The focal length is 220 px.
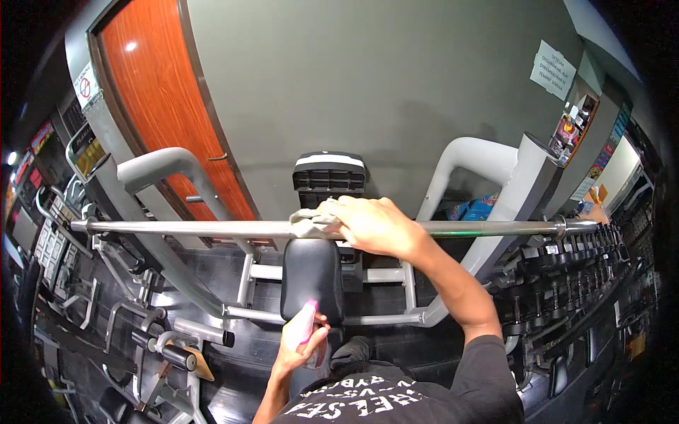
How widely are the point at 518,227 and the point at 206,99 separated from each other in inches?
44.67

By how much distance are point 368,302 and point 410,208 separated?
0.74 metres

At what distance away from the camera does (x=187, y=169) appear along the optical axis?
0.76 m

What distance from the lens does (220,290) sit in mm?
1445

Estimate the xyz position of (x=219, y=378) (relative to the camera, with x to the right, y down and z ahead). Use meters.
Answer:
(-0.866, 1.150, 1.110)

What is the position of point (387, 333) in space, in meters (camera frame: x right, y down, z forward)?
(0.308, 0.687, 1.198)

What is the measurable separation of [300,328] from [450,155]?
30.76 inches

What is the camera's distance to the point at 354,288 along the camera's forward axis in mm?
1198

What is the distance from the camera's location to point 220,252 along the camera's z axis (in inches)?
66.00

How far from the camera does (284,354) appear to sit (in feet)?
1.02

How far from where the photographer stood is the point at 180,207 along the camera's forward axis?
1.28 metres

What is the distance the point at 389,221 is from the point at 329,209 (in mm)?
87

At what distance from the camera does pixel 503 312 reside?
2.759 feet

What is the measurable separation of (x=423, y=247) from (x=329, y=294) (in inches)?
23.35

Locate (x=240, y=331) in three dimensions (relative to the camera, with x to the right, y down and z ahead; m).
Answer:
(-0.698, 0.790, 1.315)

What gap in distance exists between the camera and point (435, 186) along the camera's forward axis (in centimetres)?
88.9

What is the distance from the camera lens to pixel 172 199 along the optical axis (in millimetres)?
1197
